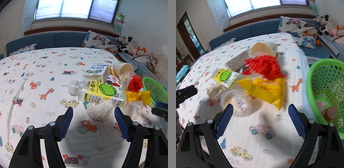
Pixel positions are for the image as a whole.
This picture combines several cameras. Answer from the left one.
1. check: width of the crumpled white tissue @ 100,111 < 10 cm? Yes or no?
Yes
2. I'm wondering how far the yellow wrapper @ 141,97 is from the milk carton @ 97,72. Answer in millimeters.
152 mm
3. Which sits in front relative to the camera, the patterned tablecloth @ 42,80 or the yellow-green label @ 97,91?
The yellow-green label
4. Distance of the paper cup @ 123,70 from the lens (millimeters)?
266 mm
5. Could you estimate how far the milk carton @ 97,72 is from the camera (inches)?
9 in
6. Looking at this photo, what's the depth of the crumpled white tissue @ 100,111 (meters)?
0.16 m
